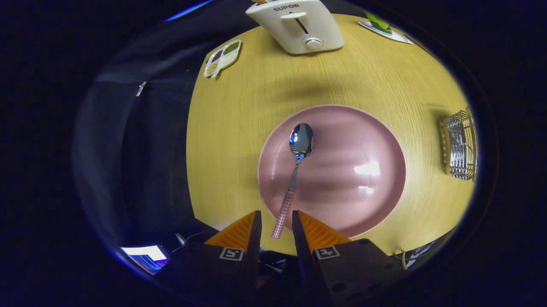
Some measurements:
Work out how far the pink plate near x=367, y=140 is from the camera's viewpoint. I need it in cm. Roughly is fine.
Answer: 16 centimetres
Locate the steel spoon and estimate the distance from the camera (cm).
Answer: x=295, y=170, 22 centimetres
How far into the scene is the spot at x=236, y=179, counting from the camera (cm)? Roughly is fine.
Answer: 29 centimetres
